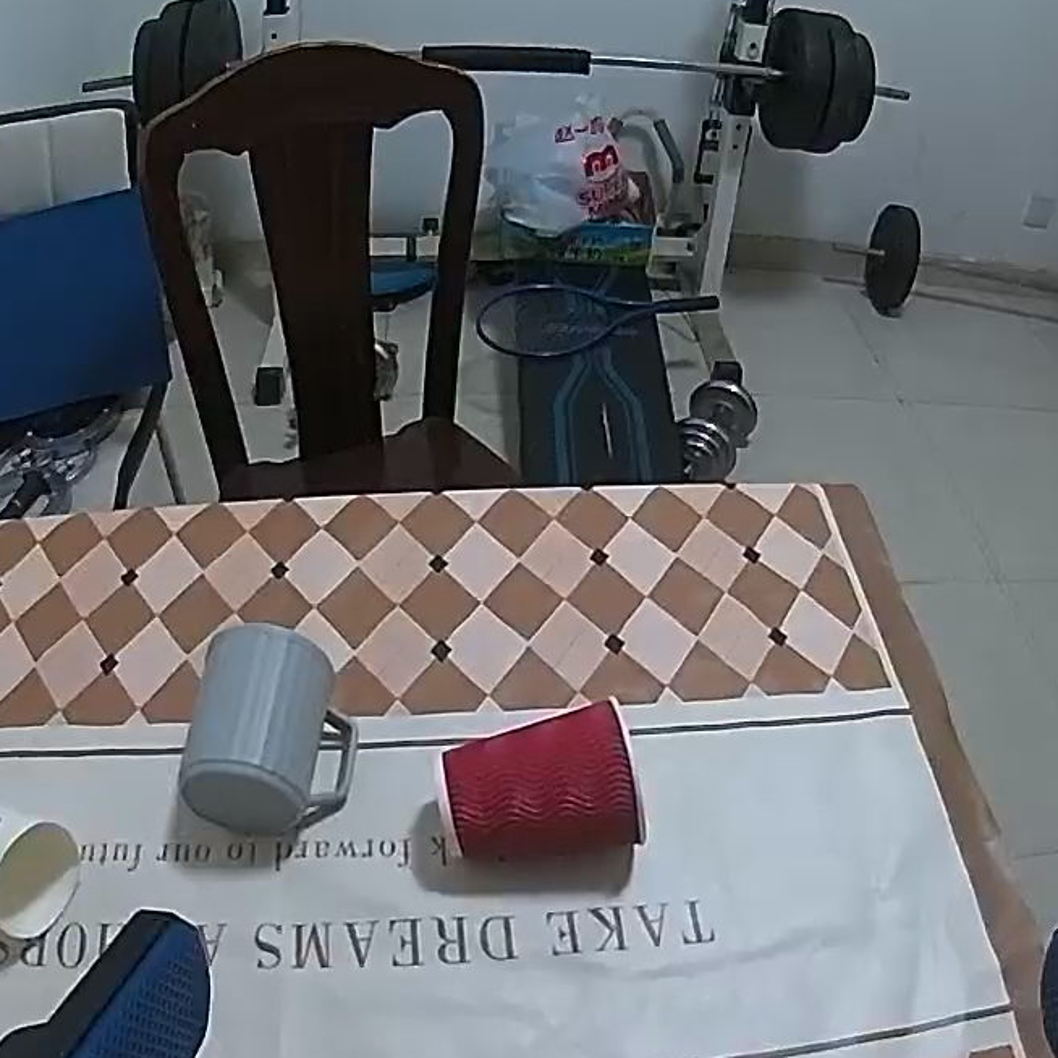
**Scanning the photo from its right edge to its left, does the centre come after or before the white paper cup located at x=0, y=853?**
Before

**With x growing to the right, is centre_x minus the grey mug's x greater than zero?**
Yes

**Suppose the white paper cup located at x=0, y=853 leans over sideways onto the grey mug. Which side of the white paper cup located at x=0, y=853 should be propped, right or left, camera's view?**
Right

